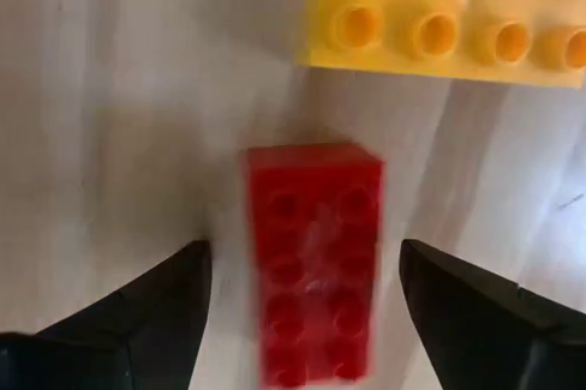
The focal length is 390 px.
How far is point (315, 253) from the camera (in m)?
0.094
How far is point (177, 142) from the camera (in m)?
0.101
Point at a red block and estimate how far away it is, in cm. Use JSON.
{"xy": [314, 261], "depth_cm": 9.4}
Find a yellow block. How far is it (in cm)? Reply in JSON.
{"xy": [458, 24], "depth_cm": 7.5}
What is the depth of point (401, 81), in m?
0.103
